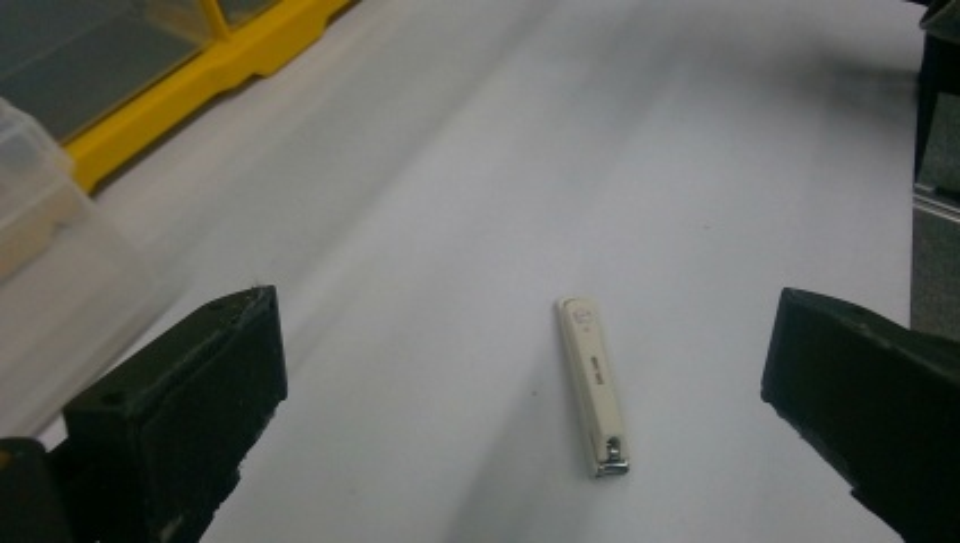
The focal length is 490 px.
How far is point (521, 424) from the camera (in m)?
0.183
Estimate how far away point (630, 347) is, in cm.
20.2
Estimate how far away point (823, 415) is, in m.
0.078
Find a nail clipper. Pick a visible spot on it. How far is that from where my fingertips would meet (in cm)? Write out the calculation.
Where the fingertips would meet: pixel (521, 304), depth ≈ 11.4 cm
Nail clipper: pixel (589, 385), depth ≈ 17.8 cm
Ahead = object depth − fingertip depth = 17.8 − 11.4 = 6.4 cm
Right of the fingertips ≈ 3.0 cm
Down from the fingertips ≈ 3.4 cm
Total distance = √(ahead² + right² + down²) = √(6.4² + 3.0² + 3.4²) = 7.8 cm
